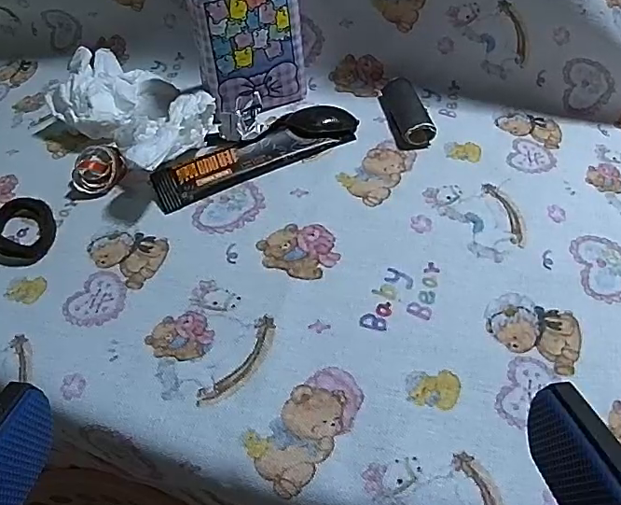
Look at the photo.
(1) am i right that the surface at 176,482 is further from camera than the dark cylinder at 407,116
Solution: no
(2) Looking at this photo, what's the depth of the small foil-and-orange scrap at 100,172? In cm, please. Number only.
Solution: 25.8
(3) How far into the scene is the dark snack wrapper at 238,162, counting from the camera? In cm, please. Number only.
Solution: 26.0
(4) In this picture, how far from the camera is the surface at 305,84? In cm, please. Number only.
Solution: 30.3
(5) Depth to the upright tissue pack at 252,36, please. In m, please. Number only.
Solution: 0.266
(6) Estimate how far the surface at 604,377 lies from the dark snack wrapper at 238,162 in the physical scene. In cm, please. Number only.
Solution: 18.1
